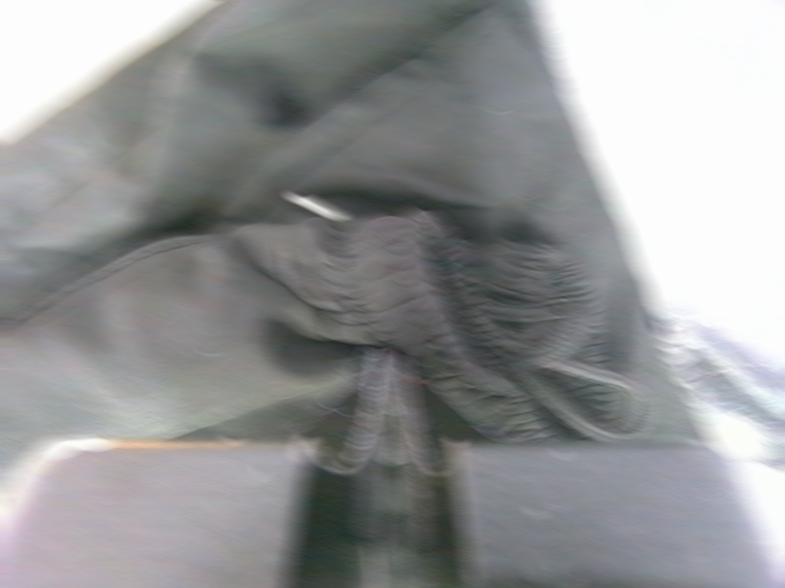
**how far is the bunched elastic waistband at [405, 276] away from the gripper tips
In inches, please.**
1.2

